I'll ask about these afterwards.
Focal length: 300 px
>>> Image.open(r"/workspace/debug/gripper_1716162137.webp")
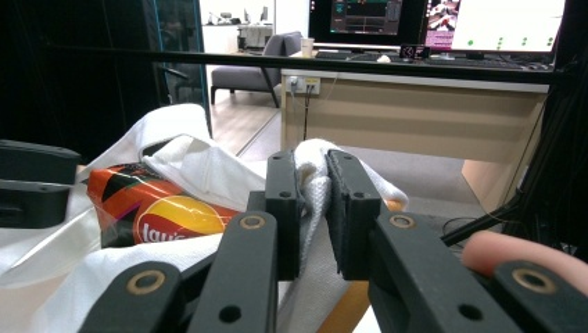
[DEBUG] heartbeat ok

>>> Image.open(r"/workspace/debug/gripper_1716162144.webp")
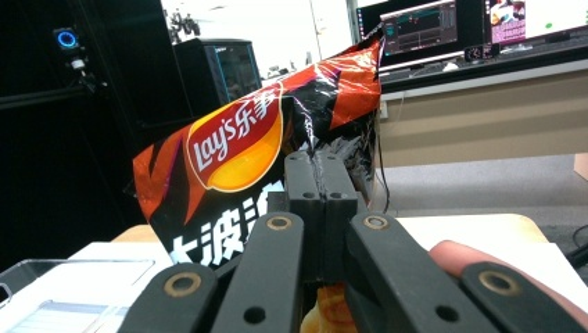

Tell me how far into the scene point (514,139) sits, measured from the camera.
1.34 m
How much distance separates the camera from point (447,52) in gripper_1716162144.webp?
1.62 m
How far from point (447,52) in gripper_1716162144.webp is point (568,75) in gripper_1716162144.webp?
0.56 m
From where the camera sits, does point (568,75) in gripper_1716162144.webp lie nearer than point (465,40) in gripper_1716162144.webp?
yes
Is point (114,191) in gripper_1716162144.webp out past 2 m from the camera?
no
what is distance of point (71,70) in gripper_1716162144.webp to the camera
1.26 m
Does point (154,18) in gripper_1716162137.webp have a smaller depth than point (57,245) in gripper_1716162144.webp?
no
